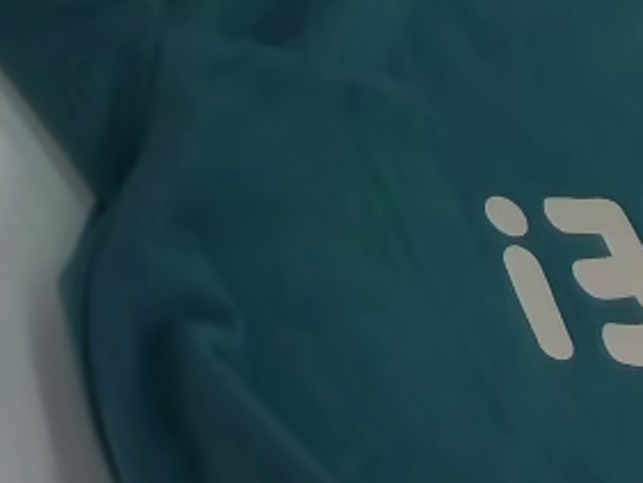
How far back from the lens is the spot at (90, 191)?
Roughly 31.1 centimeters.
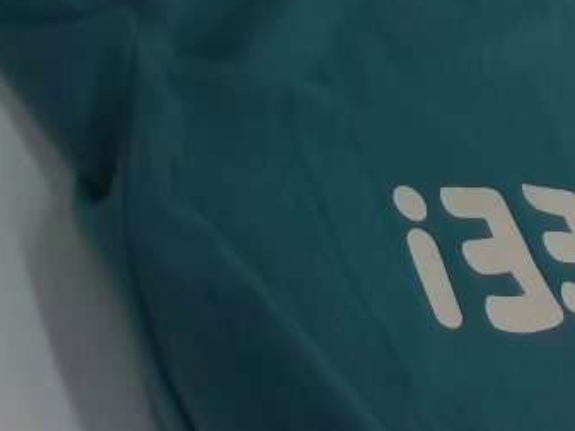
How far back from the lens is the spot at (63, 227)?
Roughly 26.5 centimeters.
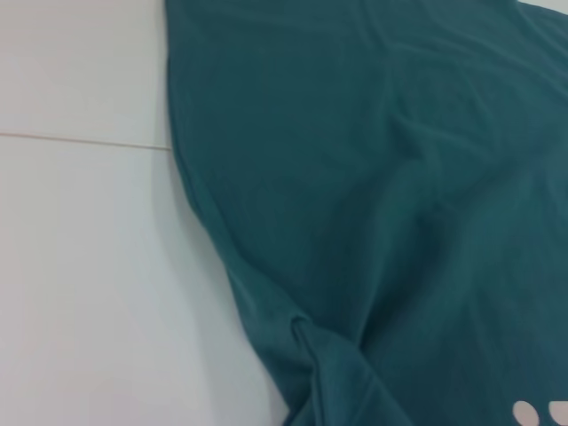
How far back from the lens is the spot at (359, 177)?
Roughly 33.2 centimeters.
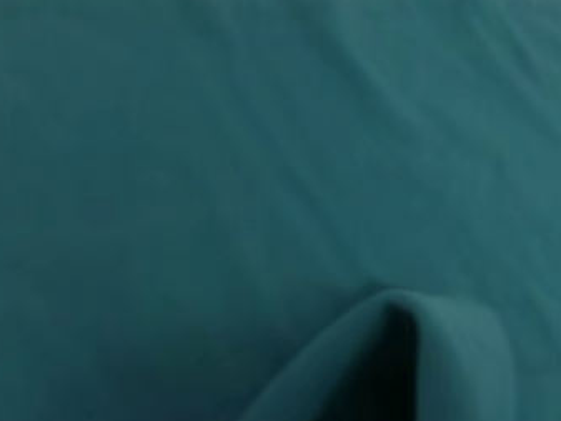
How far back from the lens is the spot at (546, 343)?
Roughly 38.3 centimeters.
